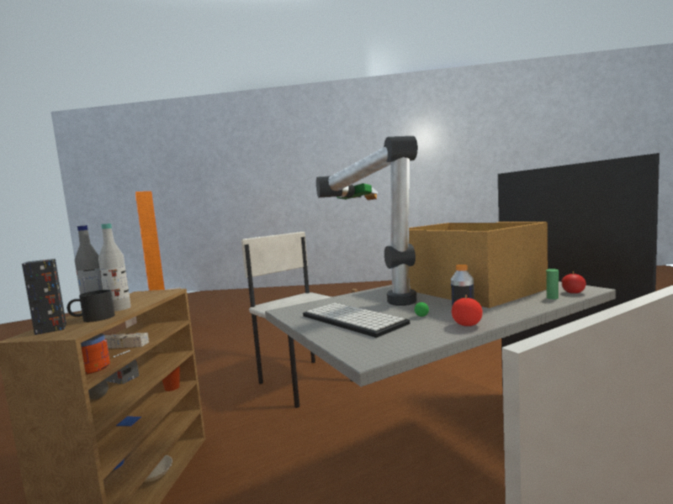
[request] Identify the one closer to the camera: the keyboard at (357, 319) or the point at (584, 196).
[reply] the keyboard at (357, 319)
[request] In this picture, how far from the camera is the bottle at (462, 284)?
[reply] ~1044 mm
[request] Can you estimate how far the point at (578, 281) is from the keyboard at (357, 319)?
[reply] ~687 mm
[request] Distance of the cylinder at (552, 284) relative to the bottle at (462, 284)?
[reply] ~296 mm
[request] Give me the range from the camera to the cylinder at (552, 284).
[reply] ~1113 mm
[request] what depth is the point at (368, 195) at
[reply] ~1430 mm
[request] What distance separates the point at (578, 281) from the camera?
[reply] ~1131 mm
[request] Checking: how far is the point at (528, 293) from my camera right now?
[reply] ~1178 mm
